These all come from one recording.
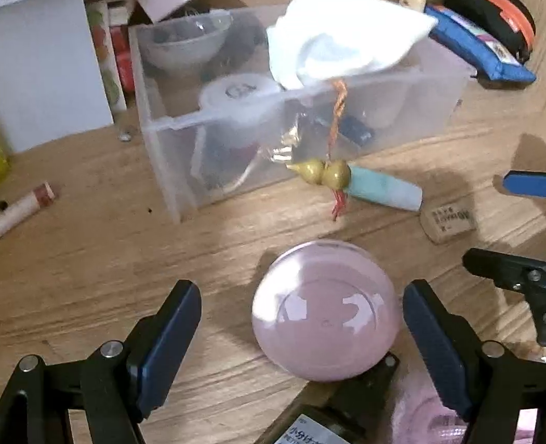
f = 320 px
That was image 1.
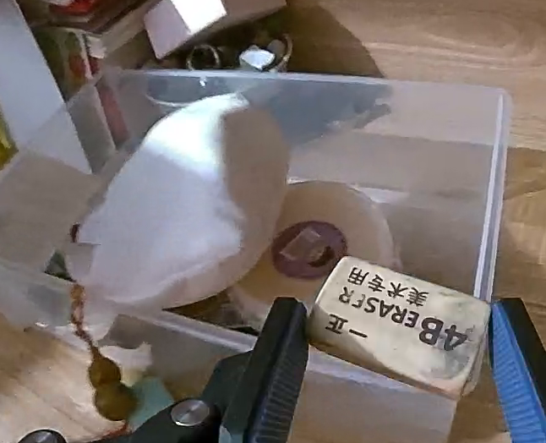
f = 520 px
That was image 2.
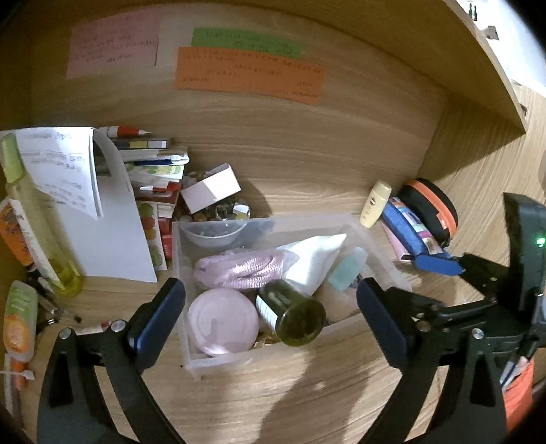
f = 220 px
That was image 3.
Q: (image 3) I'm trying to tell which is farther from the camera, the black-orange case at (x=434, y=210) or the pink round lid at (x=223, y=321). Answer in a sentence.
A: From the camera's viewpoint, the farther of the black-orange case at (x=434, y=210) and the pink round lid at (x=223, y=321) is the black-orange case.
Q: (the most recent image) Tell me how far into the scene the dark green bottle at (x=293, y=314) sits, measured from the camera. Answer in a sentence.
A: The distance between the camera and the dark green bottle at (x=293, y=314) comes out to 138 millimeters.
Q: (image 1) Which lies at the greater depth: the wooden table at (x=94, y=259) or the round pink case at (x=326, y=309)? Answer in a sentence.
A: When the wooden table at (x=94, y=259) and the round pink case at (x=326, y=309) are compared by camera distance, the farther is the wooden table.
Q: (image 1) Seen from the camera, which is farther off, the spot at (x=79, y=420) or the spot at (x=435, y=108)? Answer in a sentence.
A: Depth comparison of the spot at (x=79, y=420) and the spot at (x=435, y=108): the farther is the spot at (x=435, y=108).
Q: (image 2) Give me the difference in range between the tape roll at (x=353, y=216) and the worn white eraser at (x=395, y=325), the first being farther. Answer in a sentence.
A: The tape roll at (x=353, y=216) is more remote from the camera than the worn white eraser at (x=395, y=325) by 86 millimeters.
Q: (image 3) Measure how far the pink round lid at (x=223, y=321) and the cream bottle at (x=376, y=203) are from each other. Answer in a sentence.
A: The segment joining the pink round lid at (x=223, y=321) and the cream bottle at (x=376, y=203) has a length of 355 millimeters.
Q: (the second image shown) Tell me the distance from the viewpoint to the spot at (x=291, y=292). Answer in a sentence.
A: In camera coordinates, the spot at (x=291, y=292) has a depth of 185 millimeters.
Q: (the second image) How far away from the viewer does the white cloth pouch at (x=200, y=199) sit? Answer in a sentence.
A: The white cloth pouch at (x=200, y=199) lies at roughly 155 millimeters from the camera.
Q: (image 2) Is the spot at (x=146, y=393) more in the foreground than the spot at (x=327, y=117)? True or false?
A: true
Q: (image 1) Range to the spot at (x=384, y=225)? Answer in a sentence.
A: The spot at (x=384, y=225) is at a depth of 199 millimeters.
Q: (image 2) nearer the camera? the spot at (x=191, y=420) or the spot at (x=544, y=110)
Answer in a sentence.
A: Checking the spot at (x=191, y=420) against the spot at (x=544, y=110), the one with less depth is the spot at (x=191, y=420).
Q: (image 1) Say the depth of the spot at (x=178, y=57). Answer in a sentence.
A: The range from the camera to the spot at (x=178, y=57) is 257 millimeters.
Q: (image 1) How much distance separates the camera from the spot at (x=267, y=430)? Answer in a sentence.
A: The distance between the lens and the spot at (x=267, y=430) is 129 millimeters.
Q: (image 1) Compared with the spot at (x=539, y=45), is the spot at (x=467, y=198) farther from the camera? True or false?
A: false
